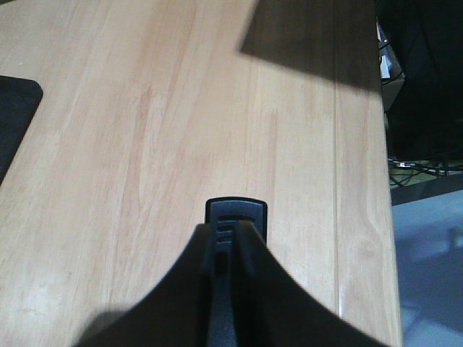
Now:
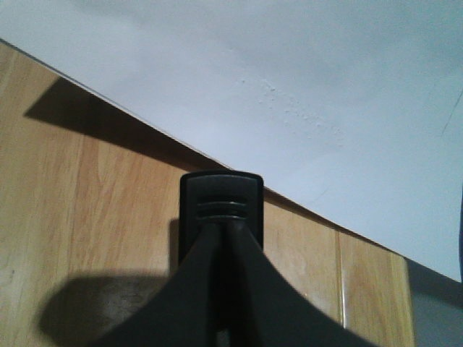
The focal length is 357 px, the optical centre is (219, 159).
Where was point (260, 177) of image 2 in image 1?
[266, 203]
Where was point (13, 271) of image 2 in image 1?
[70, 273]
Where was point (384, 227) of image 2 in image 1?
[378, 249]
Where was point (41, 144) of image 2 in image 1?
[95, 171]
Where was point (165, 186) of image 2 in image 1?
[192, 209]
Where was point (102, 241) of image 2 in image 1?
[140, 252]
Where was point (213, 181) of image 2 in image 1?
[228, 204]
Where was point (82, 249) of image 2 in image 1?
[125, 258]
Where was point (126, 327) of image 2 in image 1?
on the gripper
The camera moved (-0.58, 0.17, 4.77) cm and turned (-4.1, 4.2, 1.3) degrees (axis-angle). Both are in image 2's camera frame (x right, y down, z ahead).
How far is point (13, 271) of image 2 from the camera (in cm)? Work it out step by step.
Match in image 1: (70, 273)
Lens distortion: small
With the camera's turn undone = (70, 273) rotated by (4.1, -4.2, -1.3) degrees = (44, 252)
Shift in x = 44 - 13 = 31 px
Pixels from centre = 44 - 219 = -175 px
Depth = (focal length * move right - pixels from centre * move ahead) / shift = (357 * (-0.58) - (-175) * 4.77) / 31 = (-207.06 - (-834.75)) / 31 = 627.69 / 31 = 20.2 cm
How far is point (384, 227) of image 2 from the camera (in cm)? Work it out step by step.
Match in image 1: (378, 249)
Lens distortion: small
With the camera's turn undone = (378, 249) rotated by (4.1, -4.2, -1.3) degrees = (347, 217)
Shift in x = 347 - 384 = -37 px
Pixels from centre = 347 - 219 = 128 px
Depth = (focal length * move right - pixels from centre * move ahead) / shift = (357 * (-0.58) - 128 * 4.77) / (-37) = (-207.06 - 610.56) / (-37) = -817.62 / (-37) = 22.1 cm
